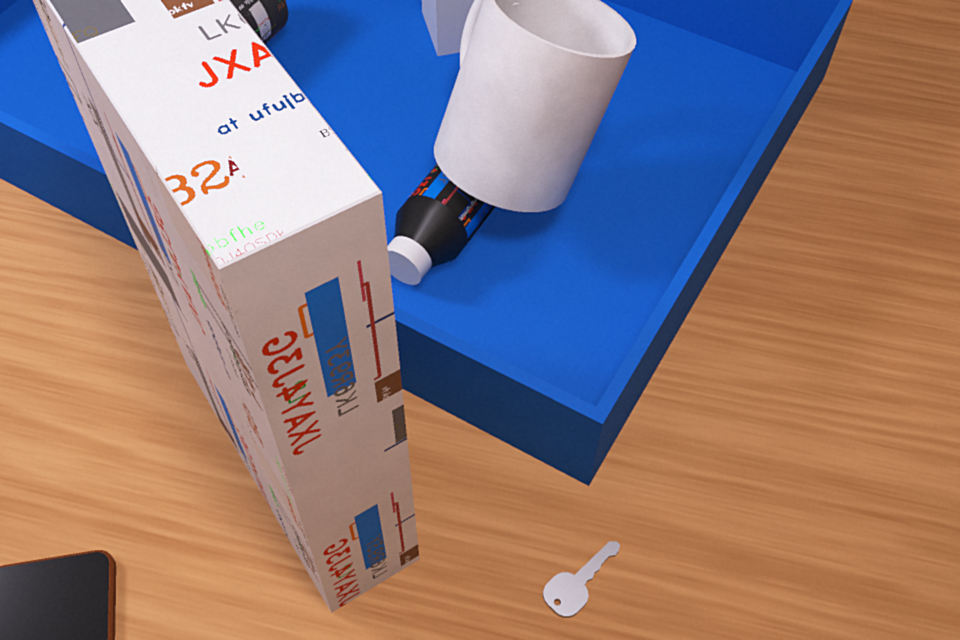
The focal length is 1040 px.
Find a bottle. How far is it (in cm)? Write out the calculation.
Pixel: (433, 226)
Edge pixels: (400, 207), (459, 252)
Span in pixels = √((459 − 400)² + (252 − 207)²) = 74 px
True span ≈ 4.7 cm
Depth = focal length × true span / span in pixels = 1040 × 4.7 / 74 = 66.1 cm
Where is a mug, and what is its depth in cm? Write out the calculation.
Pixel: (530, 98)
Edge pixels: (460, 64), (598, 126)
Span in pixels = √((598 − 460)² + (126 − 64)²) = 151 px
True span ≈ 8.9 cm
Depth = focal length × true span / span in pixels = 1040 × 8.9 / 151 = 61.3 cm
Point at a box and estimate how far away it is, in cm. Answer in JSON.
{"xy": [257, 266], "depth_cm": 31.5}
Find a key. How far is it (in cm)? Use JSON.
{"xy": [574, 585], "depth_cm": 56.4}
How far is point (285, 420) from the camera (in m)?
0.388
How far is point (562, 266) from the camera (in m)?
0.689
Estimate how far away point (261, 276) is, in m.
0.319
